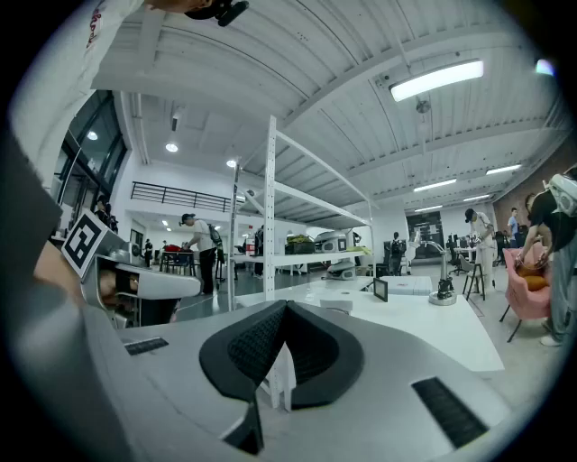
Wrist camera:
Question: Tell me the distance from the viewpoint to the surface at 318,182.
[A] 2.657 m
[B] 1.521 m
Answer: B

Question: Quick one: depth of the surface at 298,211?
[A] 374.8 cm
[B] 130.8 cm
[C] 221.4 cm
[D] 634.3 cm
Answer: B

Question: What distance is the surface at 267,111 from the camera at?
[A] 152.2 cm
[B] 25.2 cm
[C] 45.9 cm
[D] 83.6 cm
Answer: A

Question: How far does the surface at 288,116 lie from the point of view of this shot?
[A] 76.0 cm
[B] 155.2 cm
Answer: B

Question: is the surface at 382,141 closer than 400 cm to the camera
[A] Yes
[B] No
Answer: A

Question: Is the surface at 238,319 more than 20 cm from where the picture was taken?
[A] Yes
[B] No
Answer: B

